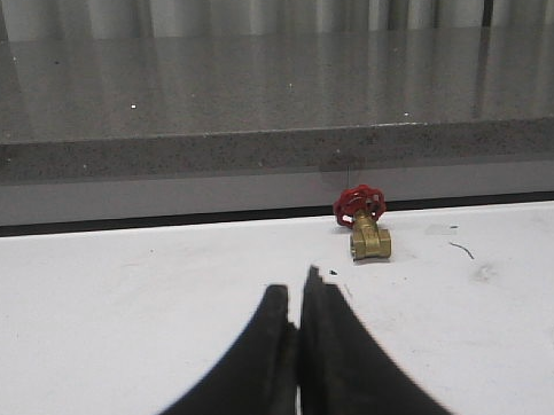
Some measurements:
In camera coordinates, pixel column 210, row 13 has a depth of 113.3 centimetres.
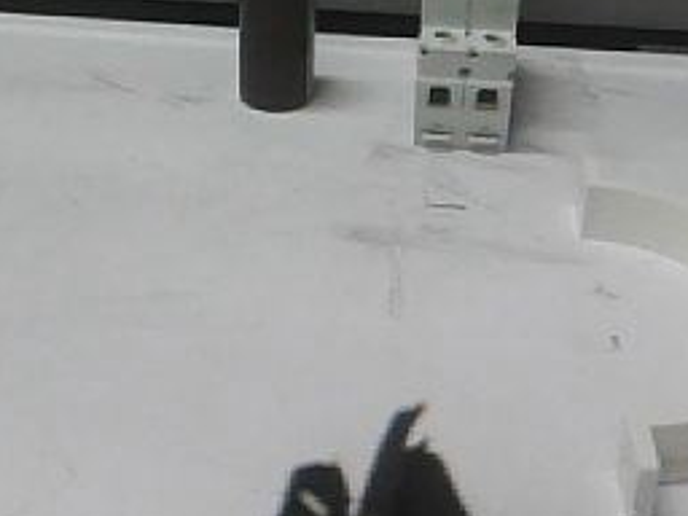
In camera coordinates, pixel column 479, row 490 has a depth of 34.9 centimetres.
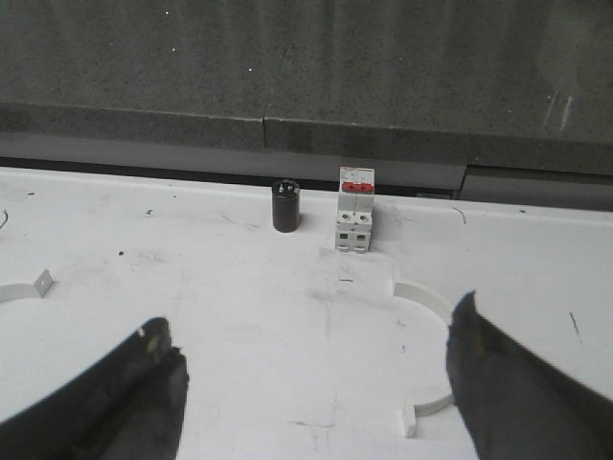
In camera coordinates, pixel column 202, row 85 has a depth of 54.9 centimetres.
